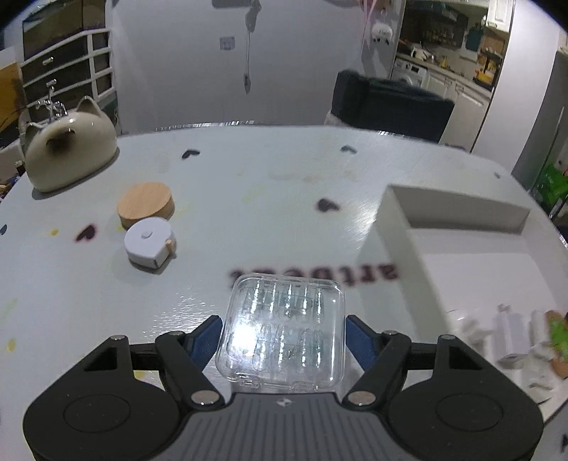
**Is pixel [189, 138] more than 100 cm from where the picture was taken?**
Nope.

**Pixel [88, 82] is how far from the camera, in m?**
0.543 m.

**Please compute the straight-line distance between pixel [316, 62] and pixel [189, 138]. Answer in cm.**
74.3 cm.

